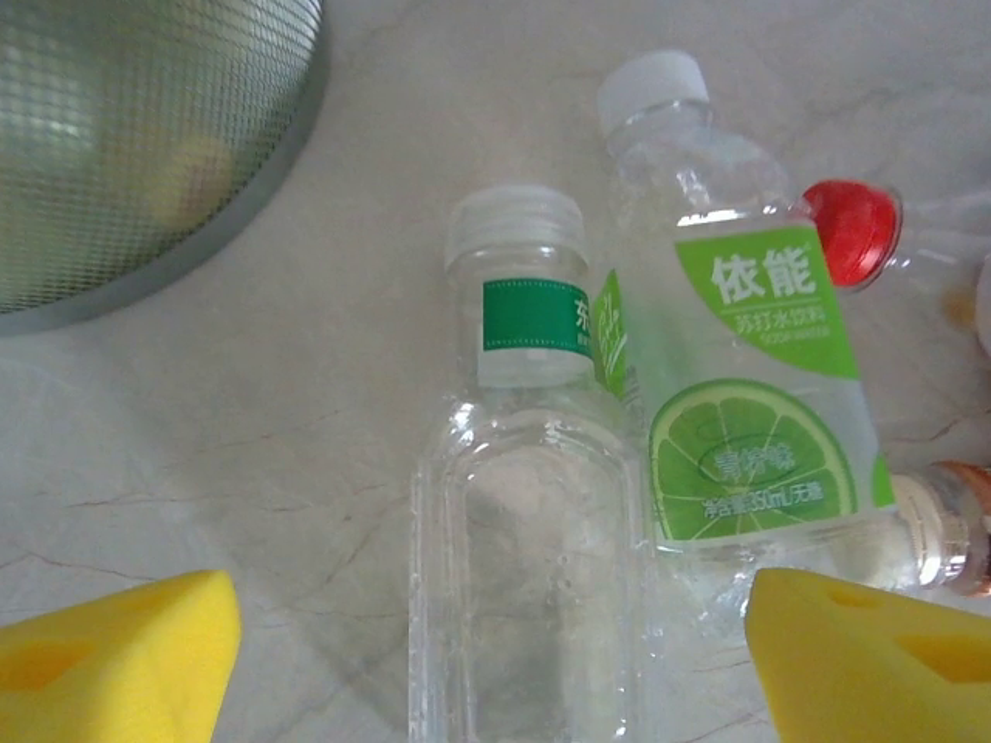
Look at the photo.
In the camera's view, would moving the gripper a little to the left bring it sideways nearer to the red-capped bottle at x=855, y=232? no
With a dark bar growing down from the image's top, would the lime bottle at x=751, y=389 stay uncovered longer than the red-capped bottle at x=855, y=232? yes
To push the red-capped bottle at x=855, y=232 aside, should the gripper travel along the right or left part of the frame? right
